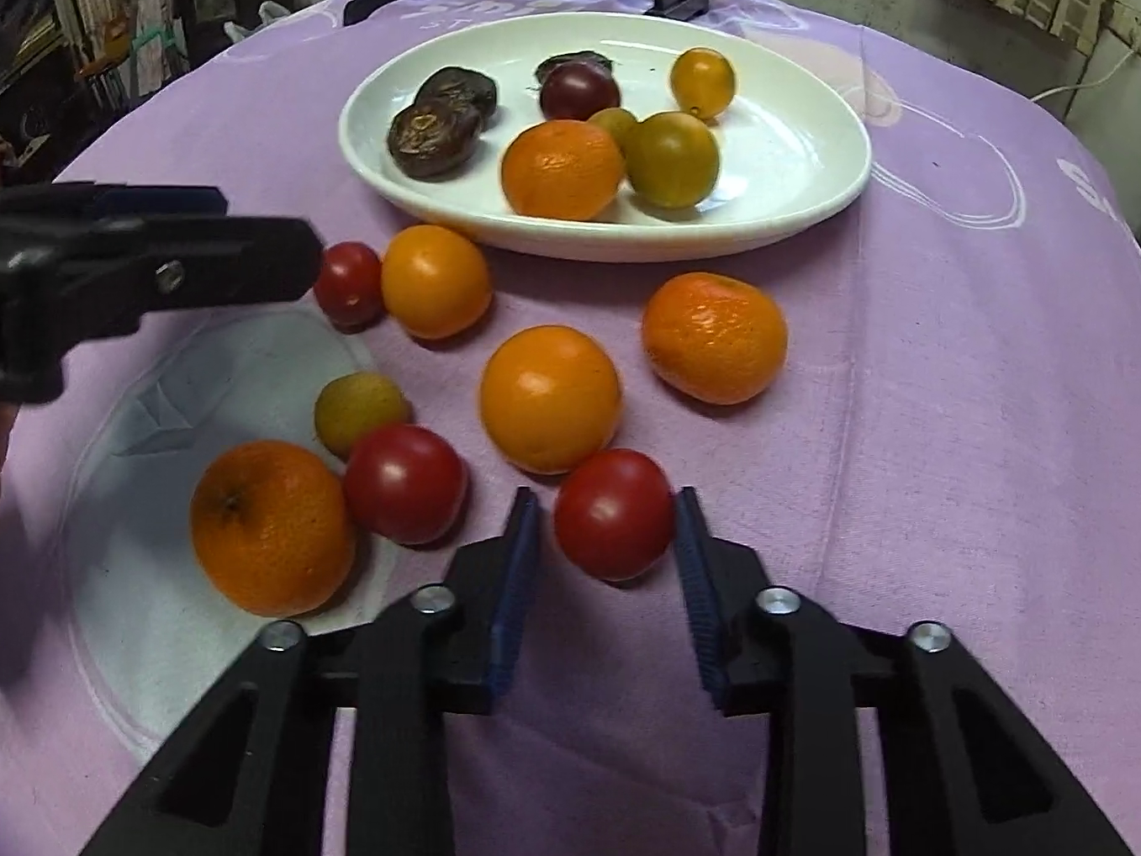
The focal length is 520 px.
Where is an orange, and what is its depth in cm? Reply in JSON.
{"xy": [551, 398], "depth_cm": 12.0}
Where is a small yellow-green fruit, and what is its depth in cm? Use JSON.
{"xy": [359, 414], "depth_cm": 12.6}
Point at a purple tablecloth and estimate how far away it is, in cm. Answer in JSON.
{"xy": [984, 388], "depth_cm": 15.6}
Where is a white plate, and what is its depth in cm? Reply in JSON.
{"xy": [816, 170], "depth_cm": 21.3}
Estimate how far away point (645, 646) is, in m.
0.11
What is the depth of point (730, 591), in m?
0.08
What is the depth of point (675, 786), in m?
0.09
